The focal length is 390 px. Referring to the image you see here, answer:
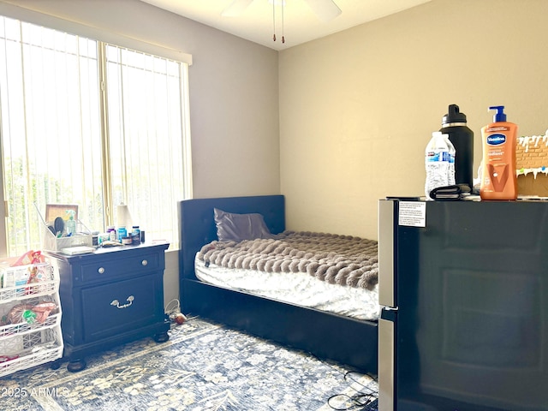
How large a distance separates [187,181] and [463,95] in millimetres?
2380

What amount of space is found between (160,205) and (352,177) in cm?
179

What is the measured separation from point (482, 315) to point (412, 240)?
264mm

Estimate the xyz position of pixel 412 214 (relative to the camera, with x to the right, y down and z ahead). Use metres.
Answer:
(0.40, 0.03, 1.14)

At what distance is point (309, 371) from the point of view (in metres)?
2.27

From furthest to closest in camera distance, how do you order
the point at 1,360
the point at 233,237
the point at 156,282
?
the point at 233,237
the point at 156,282
the point at 1,360

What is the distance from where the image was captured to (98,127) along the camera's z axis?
2873mm

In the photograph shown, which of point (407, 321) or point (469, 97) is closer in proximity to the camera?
point (407, 321)

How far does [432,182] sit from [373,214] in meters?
2.50

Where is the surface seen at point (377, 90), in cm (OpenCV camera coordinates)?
(94, -105, 353)

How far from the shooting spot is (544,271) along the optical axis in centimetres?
94

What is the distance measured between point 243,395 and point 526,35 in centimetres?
299

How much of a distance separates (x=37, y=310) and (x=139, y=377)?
0.74 m

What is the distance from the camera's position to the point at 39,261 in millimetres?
2426

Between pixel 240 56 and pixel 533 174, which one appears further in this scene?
pixel 240 56

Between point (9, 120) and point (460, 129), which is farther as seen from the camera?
point (9, 120)

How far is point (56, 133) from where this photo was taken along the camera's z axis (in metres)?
2.64

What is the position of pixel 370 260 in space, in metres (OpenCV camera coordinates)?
(0.64, 0.37, 2.59)

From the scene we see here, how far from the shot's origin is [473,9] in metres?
2.95

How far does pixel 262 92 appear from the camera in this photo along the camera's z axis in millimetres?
4121

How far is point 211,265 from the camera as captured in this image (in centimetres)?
312

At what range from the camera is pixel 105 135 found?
2.90 m

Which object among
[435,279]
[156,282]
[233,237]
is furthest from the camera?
[233,237]
